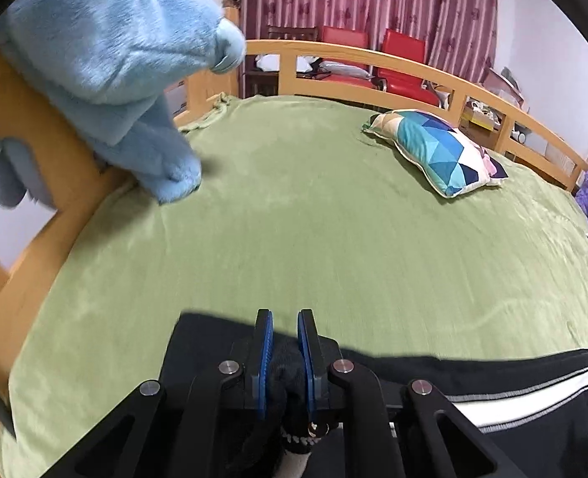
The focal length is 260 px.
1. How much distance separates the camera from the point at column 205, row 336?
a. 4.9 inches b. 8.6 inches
b
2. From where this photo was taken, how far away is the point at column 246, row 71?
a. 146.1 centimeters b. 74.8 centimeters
a
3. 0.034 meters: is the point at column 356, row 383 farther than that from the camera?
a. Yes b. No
a
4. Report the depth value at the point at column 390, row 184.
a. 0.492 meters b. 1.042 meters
a
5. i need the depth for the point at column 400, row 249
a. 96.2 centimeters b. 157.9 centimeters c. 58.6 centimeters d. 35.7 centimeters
d
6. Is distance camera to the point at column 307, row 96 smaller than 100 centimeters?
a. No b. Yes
b
